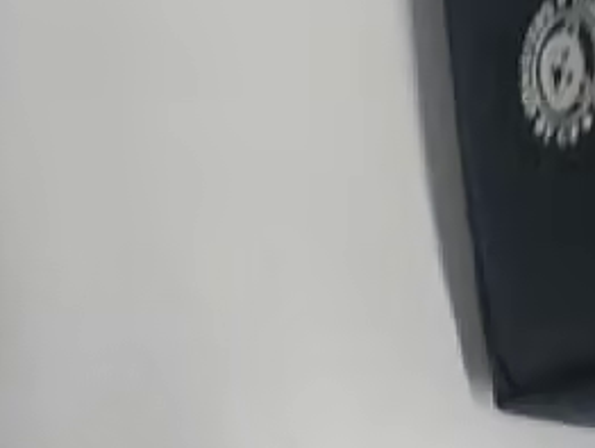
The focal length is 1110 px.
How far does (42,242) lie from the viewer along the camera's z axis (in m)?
0.306

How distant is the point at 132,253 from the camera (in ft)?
1.017

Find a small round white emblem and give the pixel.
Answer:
(571,71)

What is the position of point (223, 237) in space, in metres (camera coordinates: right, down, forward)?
(-0.021, 0.004, 0.316)

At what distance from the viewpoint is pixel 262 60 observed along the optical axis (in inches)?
13.05

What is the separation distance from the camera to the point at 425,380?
1.035 ft

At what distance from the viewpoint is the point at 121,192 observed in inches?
12.35

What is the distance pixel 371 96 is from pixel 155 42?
2.61 inches

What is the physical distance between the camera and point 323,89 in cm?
33.2

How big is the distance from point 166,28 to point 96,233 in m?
0.066

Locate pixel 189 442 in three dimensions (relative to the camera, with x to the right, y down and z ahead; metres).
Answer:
(-0.029, 0.058, 0.300)

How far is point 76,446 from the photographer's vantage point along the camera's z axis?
0.967 ft

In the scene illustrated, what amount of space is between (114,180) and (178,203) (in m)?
0.019

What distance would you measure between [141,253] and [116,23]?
2.74 inches

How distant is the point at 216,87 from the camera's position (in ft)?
1.073
